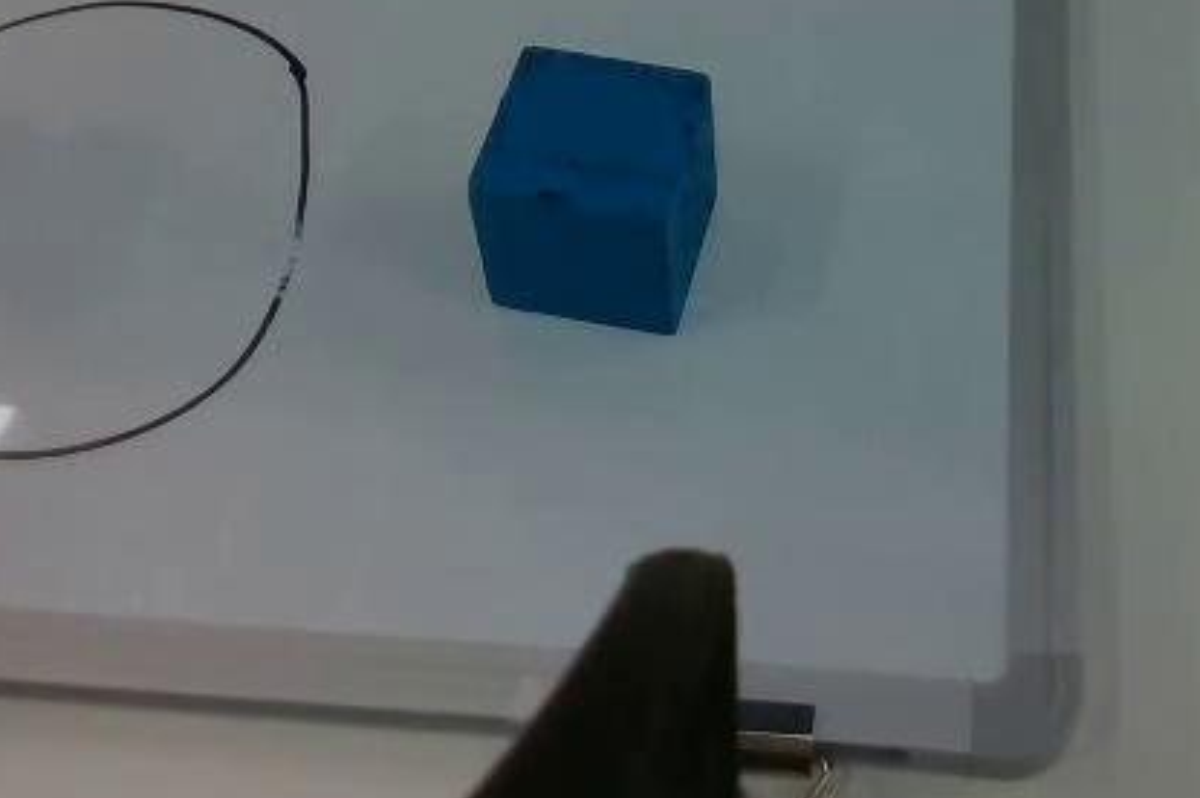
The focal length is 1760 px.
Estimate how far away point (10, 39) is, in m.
0.53
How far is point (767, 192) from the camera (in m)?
0.49
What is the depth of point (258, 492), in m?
0.43
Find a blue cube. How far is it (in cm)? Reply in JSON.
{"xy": [594, 186], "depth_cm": 42.5}
